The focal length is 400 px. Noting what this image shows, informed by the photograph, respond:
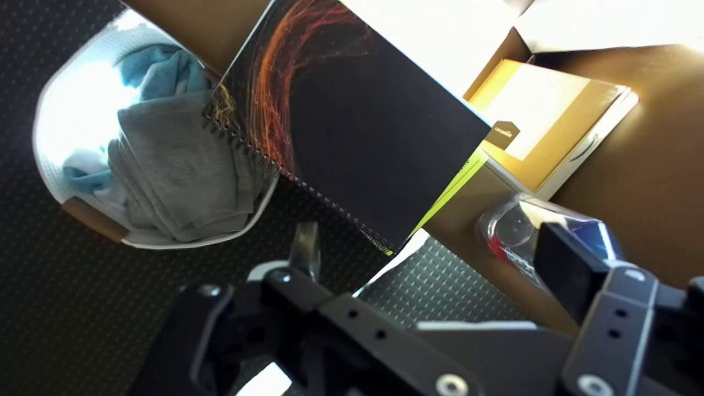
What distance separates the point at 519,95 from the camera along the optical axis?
0.584 metres

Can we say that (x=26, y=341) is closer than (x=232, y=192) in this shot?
No

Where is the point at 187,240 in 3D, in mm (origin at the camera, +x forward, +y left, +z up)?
(768, 318, -78)

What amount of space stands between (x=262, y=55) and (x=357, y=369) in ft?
1.029

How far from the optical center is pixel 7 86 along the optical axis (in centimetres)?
96.5

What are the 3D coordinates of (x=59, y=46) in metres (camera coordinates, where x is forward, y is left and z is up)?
(0.960, 0.701, 0.363)

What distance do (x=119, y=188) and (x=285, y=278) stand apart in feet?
2.547

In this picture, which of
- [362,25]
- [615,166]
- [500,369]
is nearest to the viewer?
[500,369]

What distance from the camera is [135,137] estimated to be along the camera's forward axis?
71.8 cm

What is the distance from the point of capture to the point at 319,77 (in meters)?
0.350

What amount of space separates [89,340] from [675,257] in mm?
1307

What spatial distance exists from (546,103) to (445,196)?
0.256 metres

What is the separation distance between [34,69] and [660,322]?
49.18 inches

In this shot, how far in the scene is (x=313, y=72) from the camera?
0.349m

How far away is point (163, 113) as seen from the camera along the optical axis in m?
0.725

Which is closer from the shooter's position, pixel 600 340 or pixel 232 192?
pixel 600 340

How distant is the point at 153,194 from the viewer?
74.3 centimetres

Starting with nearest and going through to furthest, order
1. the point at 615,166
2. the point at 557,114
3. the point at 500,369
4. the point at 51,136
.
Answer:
the point at 500,369, the point at 615,166, the point at 557,114, the point at 51,136

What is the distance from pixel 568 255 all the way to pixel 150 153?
2.427 feet

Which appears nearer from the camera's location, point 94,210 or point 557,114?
point 557,114

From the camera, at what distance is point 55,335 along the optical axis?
1.100 metres

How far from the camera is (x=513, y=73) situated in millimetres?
616

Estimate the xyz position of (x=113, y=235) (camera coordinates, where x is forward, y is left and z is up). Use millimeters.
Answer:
(747, 445, -67)
